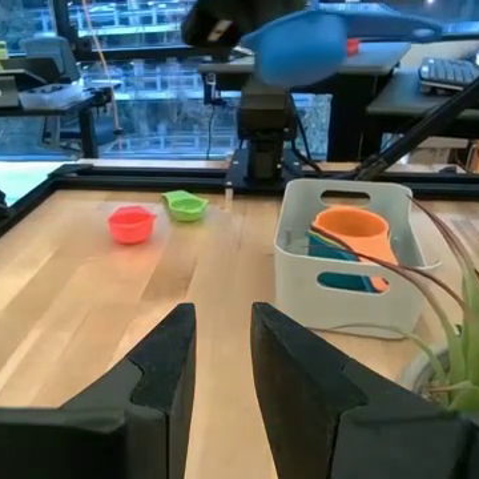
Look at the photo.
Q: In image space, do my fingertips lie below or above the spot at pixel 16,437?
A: The fingertips appear above the spot at pixel 16,437 in the frame.
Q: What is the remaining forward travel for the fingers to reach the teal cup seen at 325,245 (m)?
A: About 0.318 m along the axis.
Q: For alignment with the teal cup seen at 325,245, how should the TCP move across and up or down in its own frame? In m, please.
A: The gripper should go 0.136 m right and 0.097 m down.
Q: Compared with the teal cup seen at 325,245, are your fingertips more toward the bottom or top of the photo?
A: The fingertips are nearer the bottom of the photo than the teal cup seen at 325,245.
